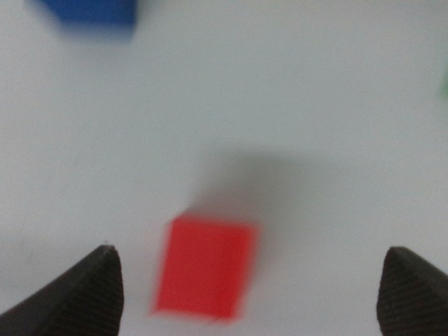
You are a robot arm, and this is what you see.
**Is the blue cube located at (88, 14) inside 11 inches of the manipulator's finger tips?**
Yep

